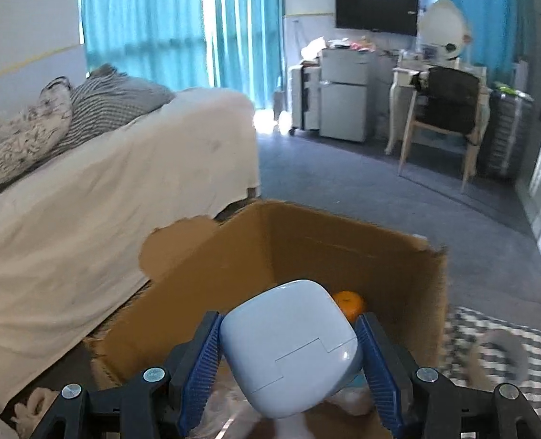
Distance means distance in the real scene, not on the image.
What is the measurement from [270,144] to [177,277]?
2.27 meters

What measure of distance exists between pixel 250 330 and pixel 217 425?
209 mm

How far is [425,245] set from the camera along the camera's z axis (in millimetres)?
290

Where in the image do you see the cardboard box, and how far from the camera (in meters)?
(349,242), 0.342 meters

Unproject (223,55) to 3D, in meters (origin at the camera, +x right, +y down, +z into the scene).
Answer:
(-0.563, -1.909, 3.003)

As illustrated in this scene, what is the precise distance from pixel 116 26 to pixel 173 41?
71.7 centimetres

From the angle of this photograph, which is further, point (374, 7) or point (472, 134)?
point (374, 7)

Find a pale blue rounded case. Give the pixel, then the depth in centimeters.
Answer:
[289, 349], 9.5 centimeters

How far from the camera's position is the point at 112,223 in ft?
2.78

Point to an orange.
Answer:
[349,302]

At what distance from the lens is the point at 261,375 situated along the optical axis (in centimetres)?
9.1

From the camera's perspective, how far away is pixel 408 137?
5.446 feet

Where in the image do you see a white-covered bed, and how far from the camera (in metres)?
(86, 213), 0.763 metres

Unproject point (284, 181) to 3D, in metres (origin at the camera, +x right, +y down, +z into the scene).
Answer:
(0.086, -0.237, 1.827)

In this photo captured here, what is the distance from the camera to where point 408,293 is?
1.054ft

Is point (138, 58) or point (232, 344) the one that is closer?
point (232, 344)

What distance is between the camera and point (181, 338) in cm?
29.3

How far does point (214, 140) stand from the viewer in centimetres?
121.7

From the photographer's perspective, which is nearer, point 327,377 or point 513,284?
point 327,377

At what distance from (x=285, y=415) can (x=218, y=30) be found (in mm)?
3620

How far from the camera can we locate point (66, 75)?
165.4cm
